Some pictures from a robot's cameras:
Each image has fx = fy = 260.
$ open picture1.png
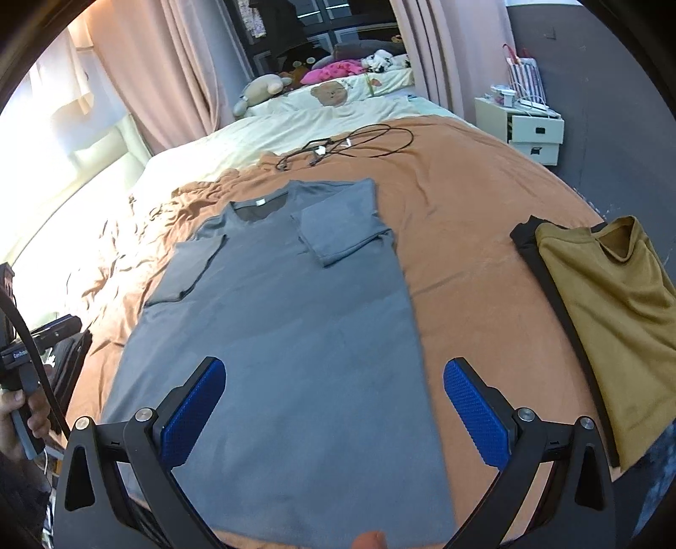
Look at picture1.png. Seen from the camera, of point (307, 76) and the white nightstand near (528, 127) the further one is point (307, 76).
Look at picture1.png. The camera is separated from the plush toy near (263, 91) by 1.21 meters.
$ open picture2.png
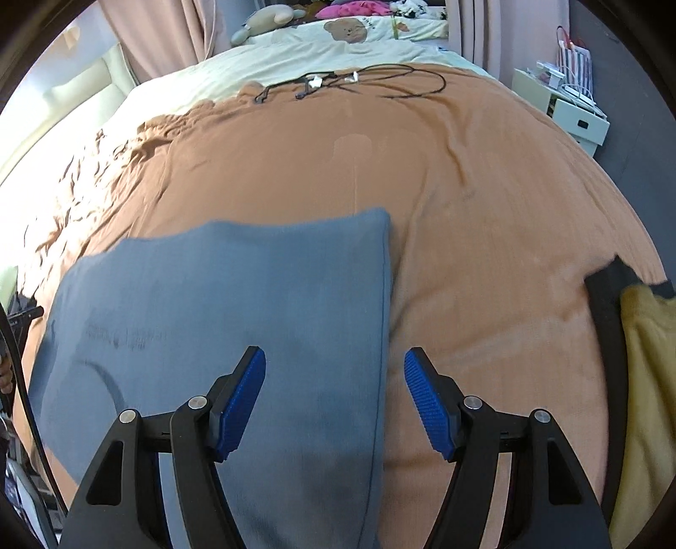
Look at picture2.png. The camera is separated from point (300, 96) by 0.40 meters.
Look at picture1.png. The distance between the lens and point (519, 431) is 0.06 meters.
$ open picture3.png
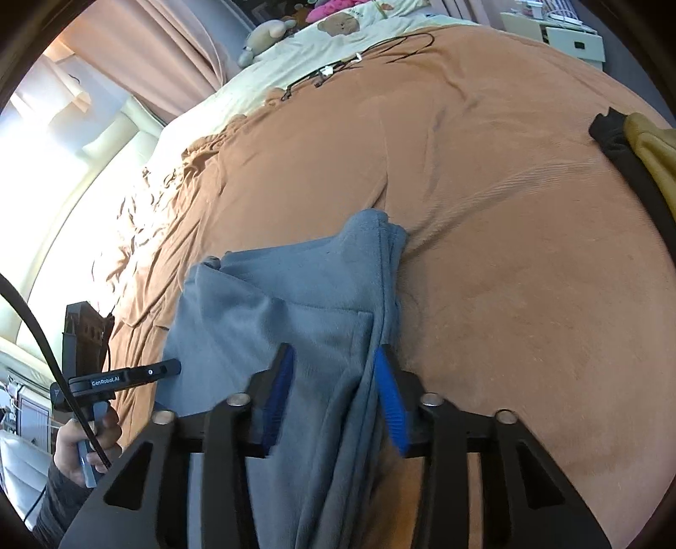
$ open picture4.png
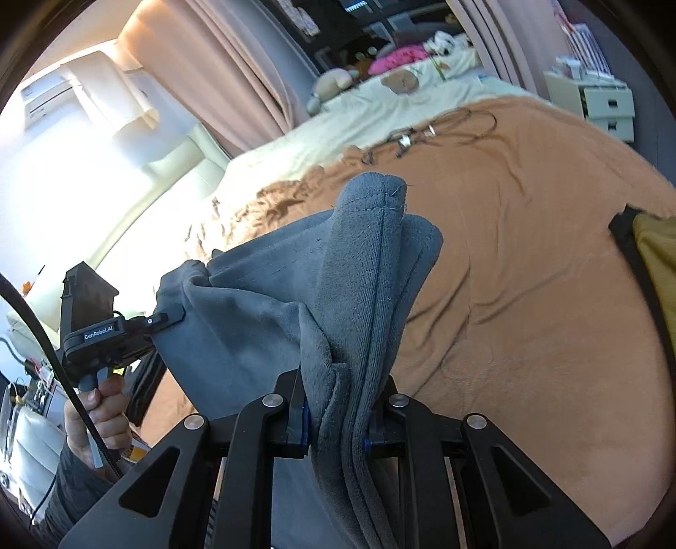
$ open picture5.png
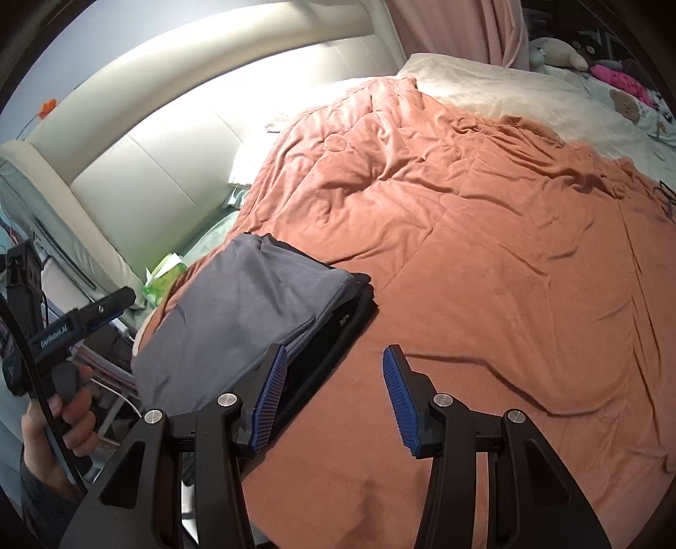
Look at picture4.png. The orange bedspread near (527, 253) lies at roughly 0.28 meters from the camera.
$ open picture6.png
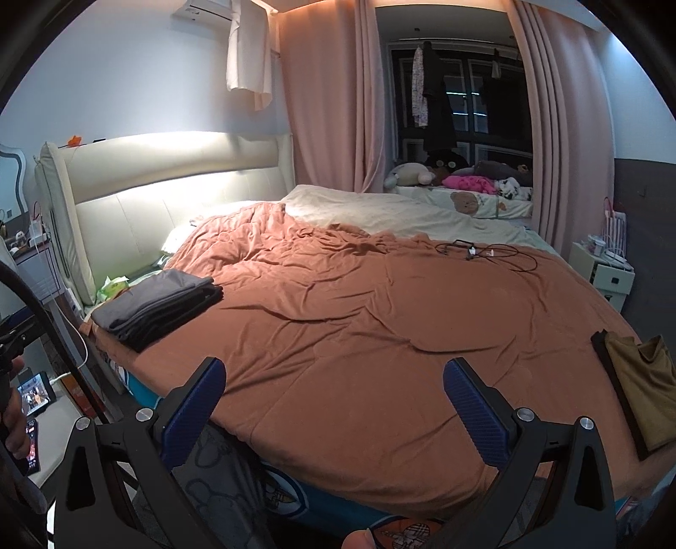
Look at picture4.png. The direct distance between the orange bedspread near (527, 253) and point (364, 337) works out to 0.30 meters.
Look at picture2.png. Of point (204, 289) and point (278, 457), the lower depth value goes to point (278, 457).
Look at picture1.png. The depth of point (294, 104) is 1.22 meters.
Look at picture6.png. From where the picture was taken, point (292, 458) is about 0.24 meters away.
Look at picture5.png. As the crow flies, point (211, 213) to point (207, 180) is 0.11 meters.
